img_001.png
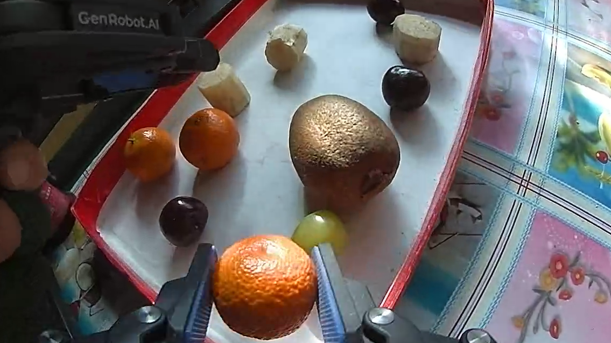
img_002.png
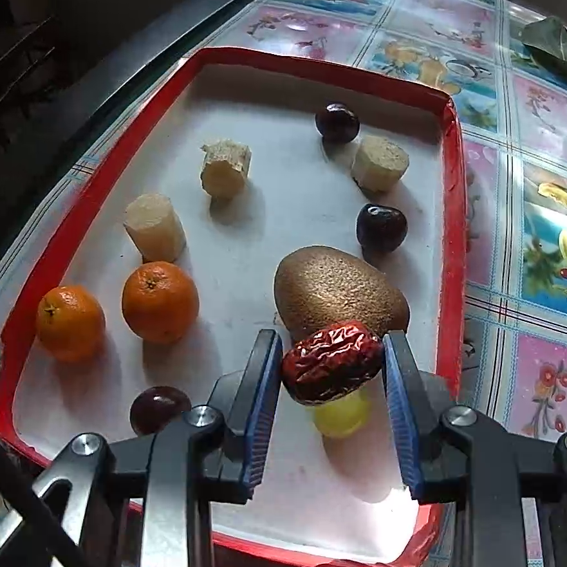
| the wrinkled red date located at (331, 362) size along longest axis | 3.1 cm |
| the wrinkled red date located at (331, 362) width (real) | 2.1 cm |
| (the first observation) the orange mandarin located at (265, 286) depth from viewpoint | 9.5 cm |
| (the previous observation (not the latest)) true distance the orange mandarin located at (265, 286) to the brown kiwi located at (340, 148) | 6.6 cm |
